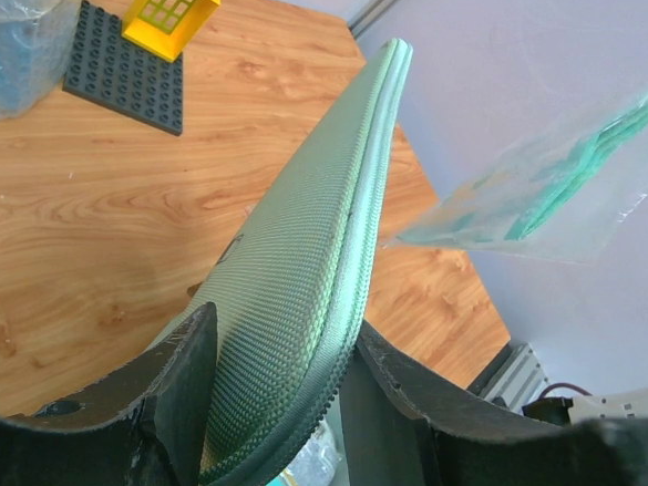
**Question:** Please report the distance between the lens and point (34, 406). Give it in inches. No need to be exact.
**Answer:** approx. 13 in

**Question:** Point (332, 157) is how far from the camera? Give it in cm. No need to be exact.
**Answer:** approx. 17 cm

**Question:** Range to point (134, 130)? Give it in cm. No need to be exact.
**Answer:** approx. 49 cm

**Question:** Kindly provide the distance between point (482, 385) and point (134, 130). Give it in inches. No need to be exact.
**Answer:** approx. 26 in

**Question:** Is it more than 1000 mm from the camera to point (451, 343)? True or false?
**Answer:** false

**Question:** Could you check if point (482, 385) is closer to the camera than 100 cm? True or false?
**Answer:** true

